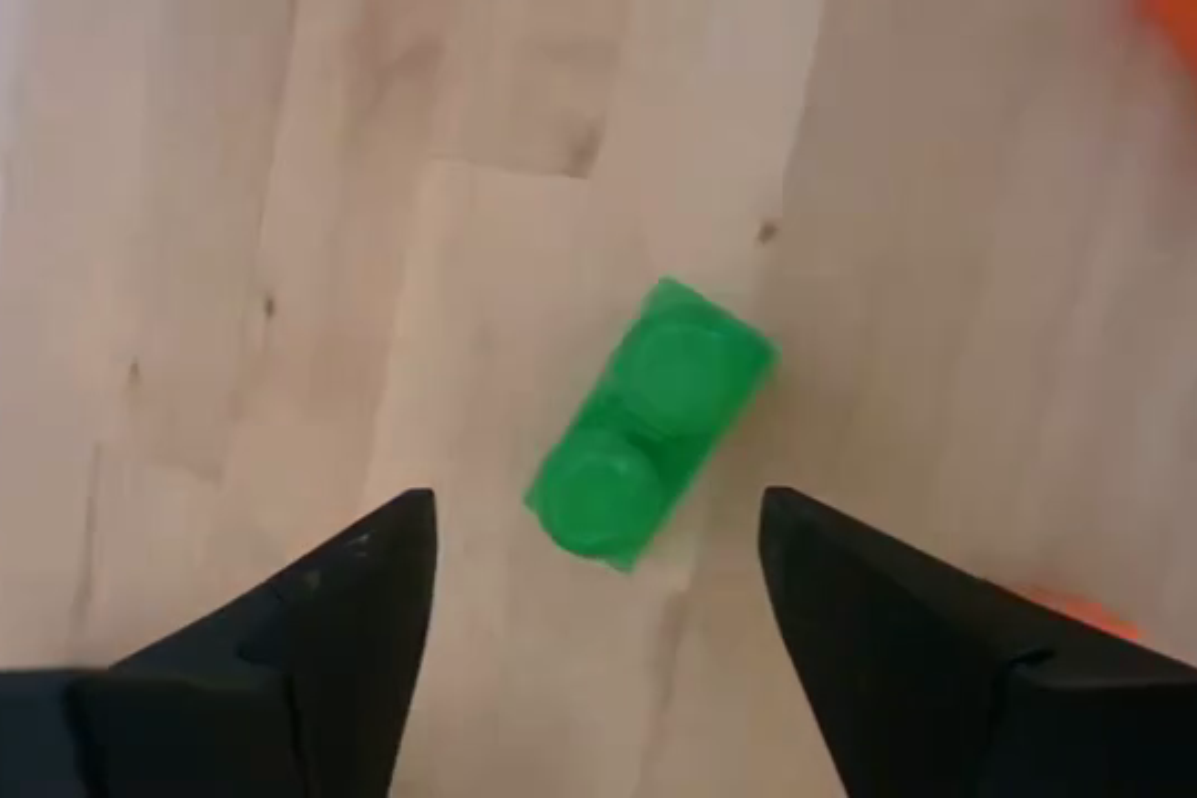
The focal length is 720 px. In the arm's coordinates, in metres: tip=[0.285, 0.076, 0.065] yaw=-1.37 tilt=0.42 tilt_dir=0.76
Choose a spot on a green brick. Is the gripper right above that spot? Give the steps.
Green brick: at (646, 417)
Going straight down, the gripper lands at: (631, 504)
Error right in the picture ≈ 0.002 m
Error up in the picture ≈ 0.017 m
Picture right, in the arm's axes = (cos(yaw), sin(yaw)) = (cos(-1.37), sin(-1.37)) = (0.199, -0.980)
Picture up, in the arm's axes = (-sin(yaw), cos(yaw)) = (0.980, 0.199)
Move = error right · picture right + error up · picture up = 0.002 · (0.199, -0.980) + 0.017 · (0.980, 0.199) = (0.017, 0.001) m
Goal = tip + move = (0.285, 0.076) + (0.017, 0.001) = (0.302, 0.077) m
Distance to move = √(0.017² + 0.001²) = 0.017 m
Lined up (within 0.02 m)? 0.017 < 0.02, so yes
